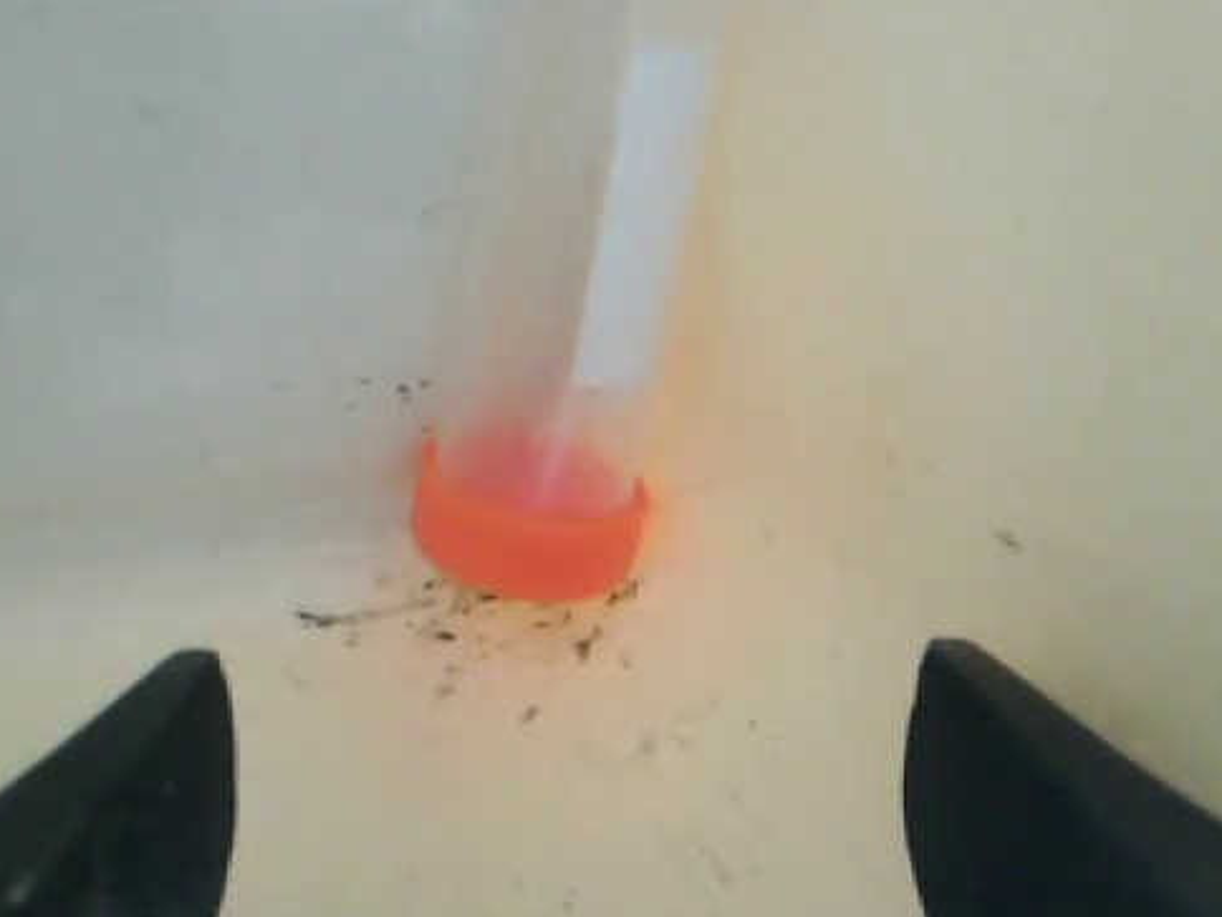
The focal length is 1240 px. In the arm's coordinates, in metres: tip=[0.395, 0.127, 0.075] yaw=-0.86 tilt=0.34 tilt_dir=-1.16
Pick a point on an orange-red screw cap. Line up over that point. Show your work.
Orange-red screw cap: at (523, 521)
Going straight down, the gripper lands at: (409, 402)
Gap right in the image ≈ 0.017 m
Gap up in the image ≈ -0.021 m
Image right, in the arm's axes = (cos(yaw), sin(yaw)) = (cos(-0.86), sin(-0.86)) = (0.652, -0.758)
Image up, in the arm's axes = (-sin(yaw), cos(yaw)) = (0.758, 0.652)
Move = gap right × image right + gap up × image up = 0.017 × (0.652, -0.758) + (-0.021) × (0.758, 0.652) = (-0.005, -0.027) m
Goal = tip + move = (0.395, 0.127) + (-0.005, -0.027) = (0.390, 0.100) m
Distance to move = √((-0.005)² + (-0.027)²) = 0.027 m
Lined up to begin with (within 0.02 m)? 0.027 ≥ 0.02, so no
